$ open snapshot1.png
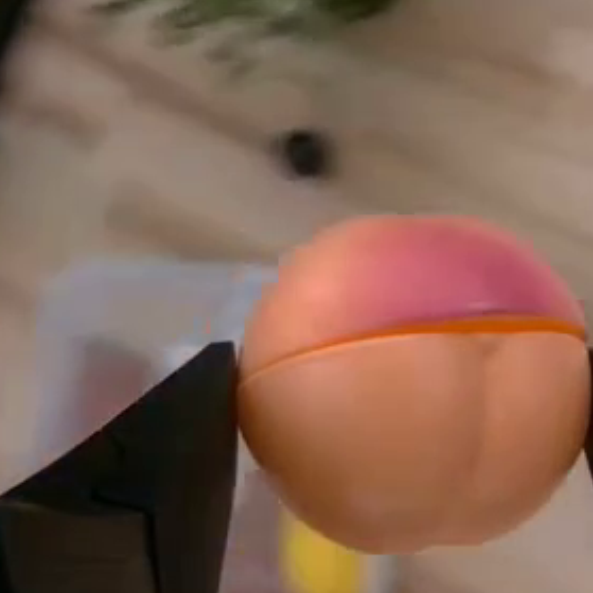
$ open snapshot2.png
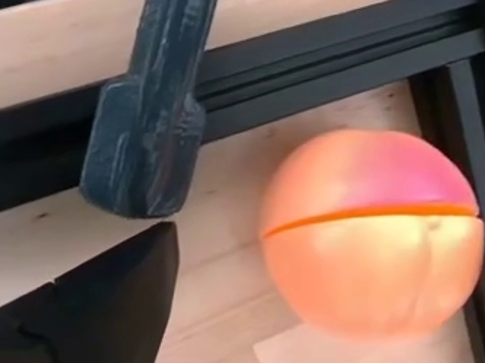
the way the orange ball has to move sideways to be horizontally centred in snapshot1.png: left.
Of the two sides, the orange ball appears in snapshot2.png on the right.
